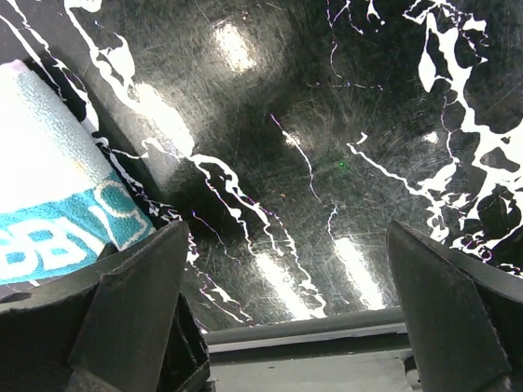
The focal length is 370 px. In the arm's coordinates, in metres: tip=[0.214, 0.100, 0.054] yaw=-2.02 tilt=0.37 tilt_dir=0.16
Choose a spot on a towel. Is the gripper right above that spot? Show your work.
Towel: pixel (60, 204)
Spot straight below the gripper: (307, 171)
Gap right in the image ~ -0.141 m
Gap up in the image ~ -0.026 m
Image right, in the arm's axes = (cos(yaw), sin(yaw)) = (cos(-2.02), sin(-2.02)) = (-0.434, -0.901)
Image up, in the arm's axes = (-sin(yaw), cos(yaw)) = (0.901, -0.434)
Move = gap right * image right + gap up * image up = -0.141 * (-0.434, -0.901) + (-0.026) * (0.901, -0.434) = (0.038, 0.138) m
Goal = tip + move = (0.214, 0.100) + (0.038, 0.138) = (0.252, 0.238) m
Distance to move = sqrt(0.038**2 + 0.138**2) = 0.143 m
Lined up (within 0.02 m)? 0.143 >= 0.02, so no
